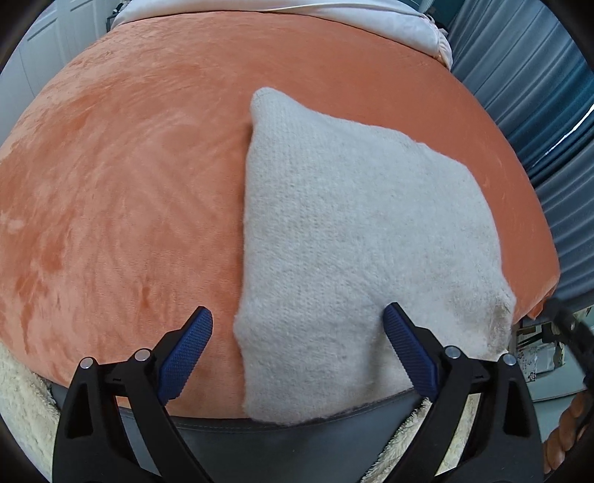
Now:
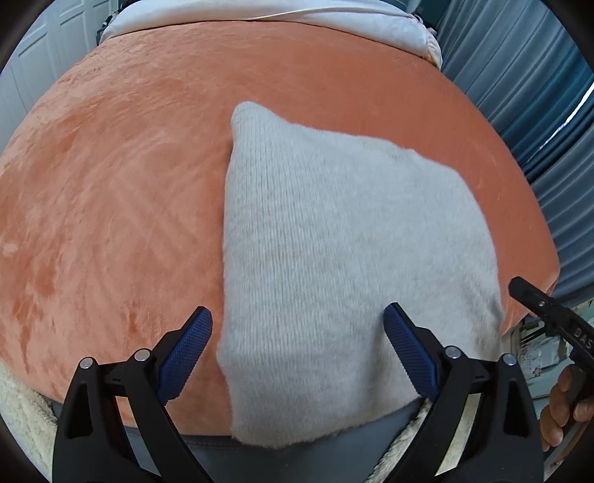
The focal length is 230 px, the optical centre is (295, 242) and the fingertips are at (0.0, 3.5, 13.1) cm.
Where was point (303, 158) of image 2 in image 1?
[323, 139]
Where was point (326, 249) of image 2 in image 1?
[346, 221]
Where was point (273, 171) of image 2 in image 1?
[296, 149]
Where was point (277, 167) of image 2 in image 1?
[299, 145]
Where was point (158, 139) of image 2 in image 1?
[176, 120]
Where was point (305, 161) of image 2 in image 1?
[325, 141]
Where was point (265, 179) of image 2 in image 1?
[287, 155]
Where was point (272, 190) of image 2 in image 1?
[294, 165]
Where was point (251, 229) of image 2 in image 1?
[274, 201]
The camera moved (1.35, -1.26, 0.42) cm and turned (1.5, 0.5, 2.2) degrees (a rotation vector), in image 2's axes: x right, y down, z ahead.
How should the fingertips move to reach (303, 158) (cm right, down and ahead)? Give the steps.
In image 1: (323, 139)
Lens distortion: too large to triangulate
Estimated depth ≈ 17.3 cm
Right of the camera ≈ 0.6 cm
Down from the camera ≈ -6.5 cm
From the fingertips = (right, down, depth) - fingertips = (0.6, -6.5, 17.3) - (0.0, 3.5, 13.1) = (0.6, -10.0, 4.2) cm
Would the fingertips close on that exact spot? no
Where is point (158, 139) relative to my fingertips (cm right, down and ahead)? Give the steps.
In image 1: (176, 120)
Lens distortion: too large to triangulate
Estimated depth ≈ 22.4 cm
Right of the camera ≈ -16.7 cm
Down from the camera ≈ -12.5 cm
From the fingertips = (right, down, depth) - fingertips = (-16.7, -12.5, 22.4) - (0.0, 3.5, 13.1) = (-16.7, -16.0, 9.3) cm
Would the fingertips close on that exact spot? no
